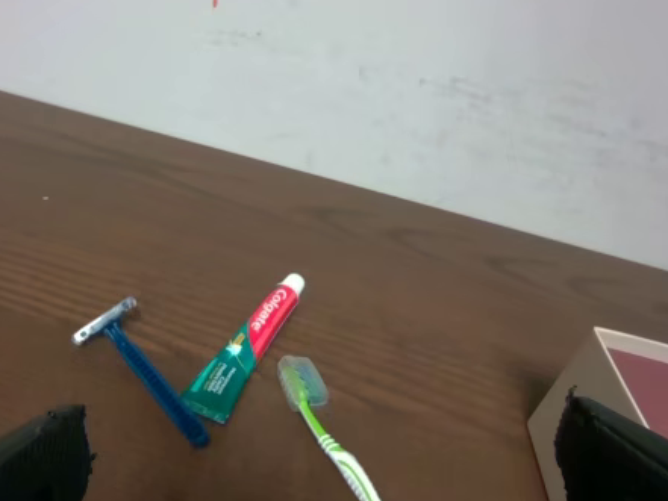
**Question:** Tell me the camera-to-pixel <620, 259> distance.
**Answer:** 0.633 m

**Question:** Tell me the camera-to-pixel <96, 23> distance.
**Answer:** 0.557 m

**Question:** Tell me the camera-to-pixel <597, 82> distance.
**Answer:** 0.533 m

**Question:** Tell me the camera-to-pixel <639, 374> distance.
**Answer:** 0.308 m

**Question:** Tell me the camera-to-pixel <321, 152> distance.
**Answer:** 0.606 m

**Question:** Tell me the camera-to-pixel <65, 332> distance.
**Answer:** 0.311 m

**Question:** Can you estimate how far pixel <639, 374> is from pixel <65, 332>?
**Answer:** 0.364 m

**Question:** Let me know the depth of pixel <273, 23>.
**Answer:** 0.538 m

